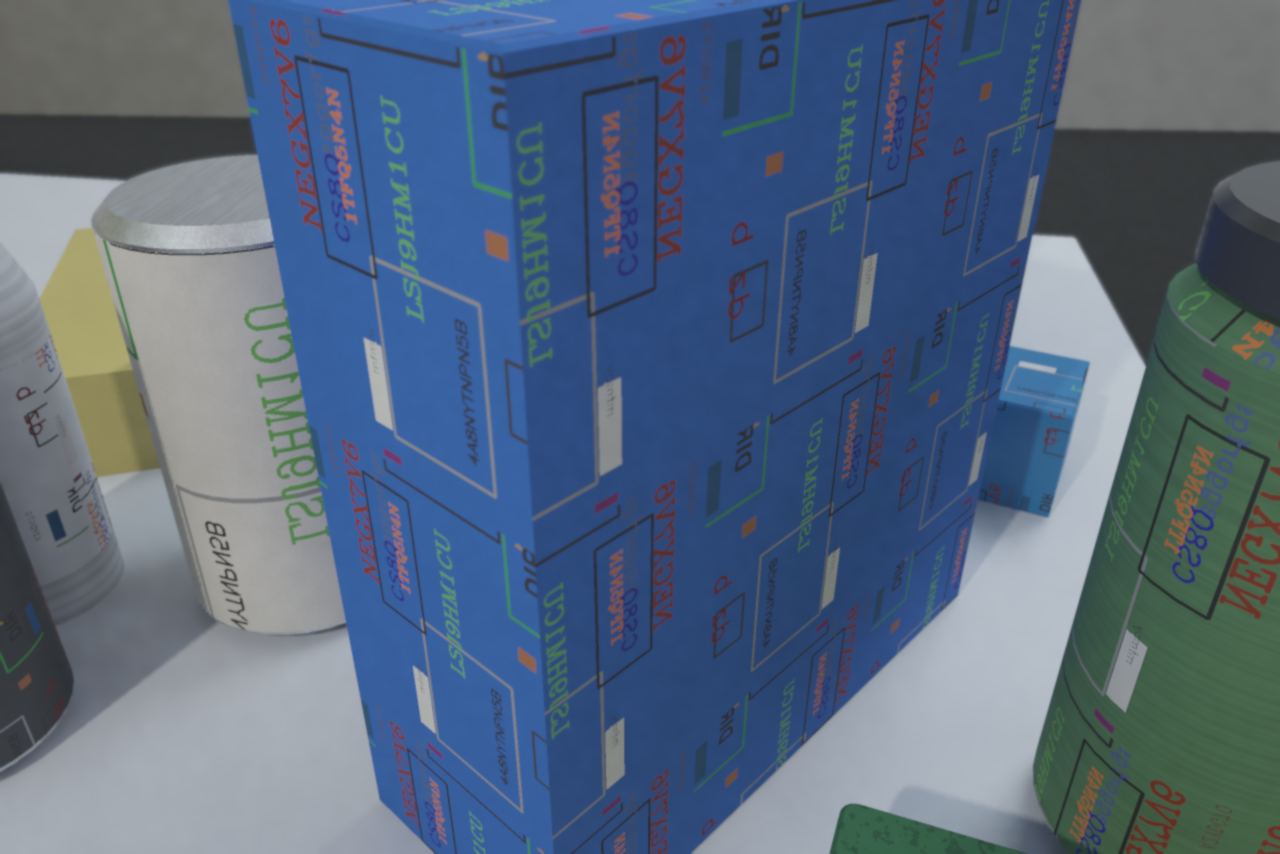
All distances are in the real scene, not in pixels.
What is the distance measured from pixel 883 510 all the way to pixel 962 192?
2.95 inches

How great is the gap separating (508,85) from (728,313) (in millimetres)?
60

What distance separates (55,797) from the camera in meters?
0.243

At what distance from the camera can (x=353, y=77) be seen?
136mm

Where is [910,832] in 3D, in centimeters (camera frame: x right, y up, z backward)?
(5.3, -7.9, -19.8)

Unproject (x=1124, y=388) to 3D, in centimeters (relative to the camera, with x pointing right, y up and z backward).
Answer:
(20.0, 1.6, -42.1)

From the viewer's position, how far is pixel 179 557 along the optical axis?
1.058ft

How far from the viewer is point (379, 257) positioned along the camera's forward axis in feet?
0.489

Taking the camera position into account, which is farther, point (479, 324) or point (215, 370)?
point (215, 370)

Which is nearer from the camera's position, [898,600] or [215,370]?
[215,370]

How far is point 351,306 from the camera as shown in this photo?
0.527 ft

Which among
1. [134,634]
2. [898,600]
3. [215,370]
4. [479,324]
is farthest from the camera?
[134,634]

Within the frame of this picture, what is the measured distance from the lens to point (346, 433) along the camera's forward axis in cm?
17.9

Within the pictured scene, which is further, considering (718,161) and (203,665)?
(203,665)

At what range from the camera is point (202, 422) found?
0.824 feet

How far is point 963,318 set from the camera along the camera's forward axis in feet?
0.772

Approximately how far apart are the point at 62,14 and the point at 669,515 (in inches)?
160.75

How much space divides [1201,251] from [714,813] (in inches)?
6.01

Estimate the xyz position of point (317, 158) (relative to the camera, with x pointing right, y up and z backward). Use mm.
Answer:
(-48, 40, -151)

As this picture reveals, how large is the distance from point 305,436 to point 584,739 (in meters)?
0.121

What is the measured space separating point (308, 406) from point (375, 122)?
0.218ft

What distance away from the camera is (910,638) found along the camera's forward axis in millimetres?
288

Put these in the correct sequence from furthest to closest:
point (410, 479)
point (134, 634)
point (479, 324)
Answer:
point (134, 634), point (410, 479), point (479, 324)
